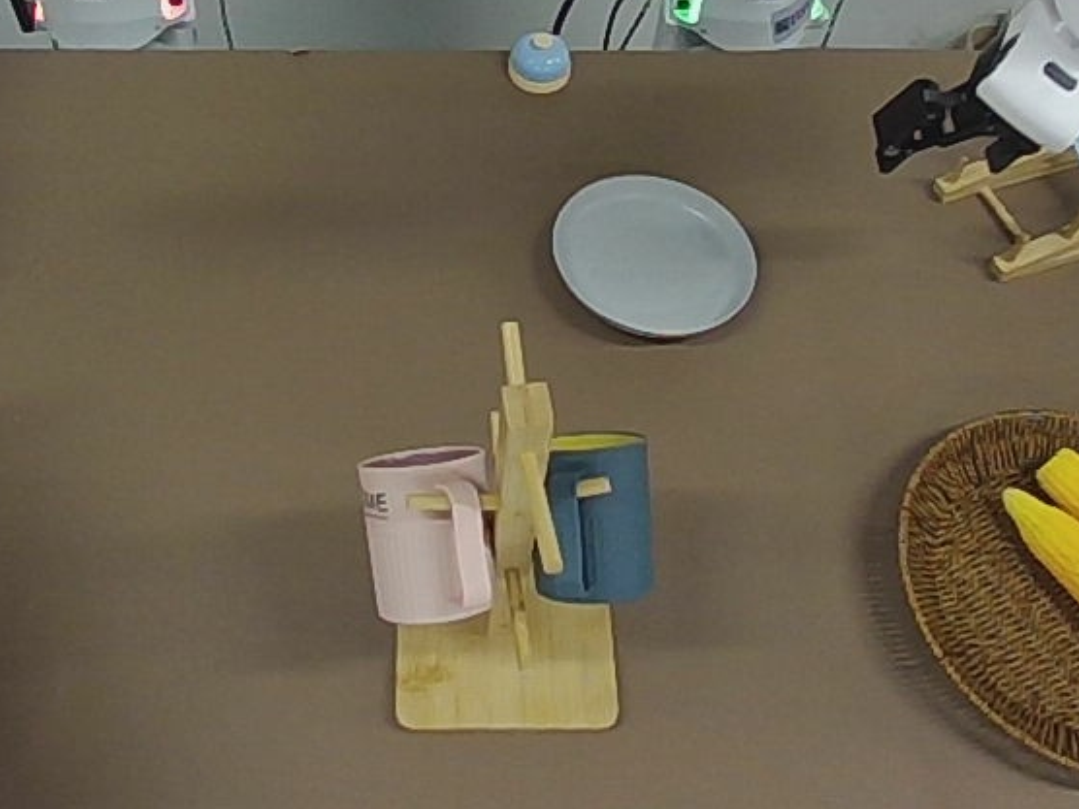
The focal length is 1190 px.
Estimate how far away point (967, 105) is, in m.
0.825
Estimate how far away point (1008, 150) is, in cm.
90.9
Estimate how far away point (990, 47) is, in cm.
80.3
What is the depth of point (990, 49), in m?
0.801
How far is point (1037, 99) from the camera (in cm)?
72.3
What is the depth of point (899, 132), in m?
0.850
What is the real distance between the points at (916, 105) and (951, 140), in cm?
4.7
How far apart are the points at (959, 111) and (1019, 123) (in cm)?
10.2
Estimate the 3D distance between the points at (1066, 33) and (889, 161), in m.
0.198
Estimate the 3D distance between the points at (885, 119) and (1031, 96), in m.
0.151
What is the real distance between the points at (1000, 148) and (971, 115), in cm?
10.7
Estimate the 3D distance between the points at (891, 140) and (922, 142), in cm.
2.8
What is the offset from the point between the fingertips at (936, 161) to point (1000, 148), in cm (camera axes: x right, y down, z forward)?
4.5, -1.0, -1.1
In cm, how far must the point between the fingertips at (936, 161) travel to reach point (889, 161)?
5.3
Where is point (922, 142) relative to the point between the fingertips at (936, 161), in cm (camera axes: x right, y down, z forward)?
-3.5, -0.9, -6.2
